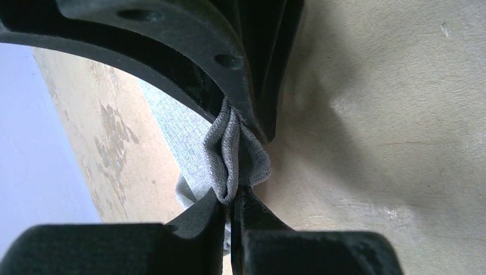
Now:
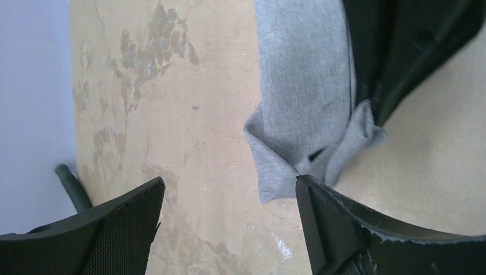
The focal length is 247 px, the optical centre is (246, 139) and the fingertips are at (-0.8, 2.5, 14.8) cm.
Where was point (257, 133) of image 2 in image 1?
[187, 192]
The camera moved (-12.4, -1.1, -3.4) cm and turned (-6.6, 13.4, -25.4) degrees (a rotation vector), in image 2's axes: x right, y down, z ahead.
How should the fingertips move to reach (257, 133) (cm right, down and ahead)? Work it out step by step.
Match in image 1: (187, 192)
Lens distortion: small
With the camera's turn undone = (187, 192) rotated by (6.6, -13.4, 25.4) degrees = (111, 121)
Parallax in x = 111 - 257 = -146 px
Pixels from centre = 111 - 246 = -135 px
Depth = (focal length * move right - pixels from centre * move ahead) / parallax = (247 * (-12.4) - (-135) * (-3.4)) / (-146) = (-3062.8 - 459) / (-146) = -3521.8 / (-146) = 24.1 cm
Right of the camera = (x - centre x) * depth / focal length = (257 - 246) * 24.1 / 247 = 1.1 cm
Down from the camera = (y - centre y) * depth / focal length = (133 - 139) * 24.1 / 247 = -0.6 cm
Offset = (right, down, depth) - fingertips = (1.1, -0.6, 24.1) - (-0.8, 2.5, 14.8) = (1.9, -3.1, 9.3) cm
Would the fingertips close on that exact spot? no
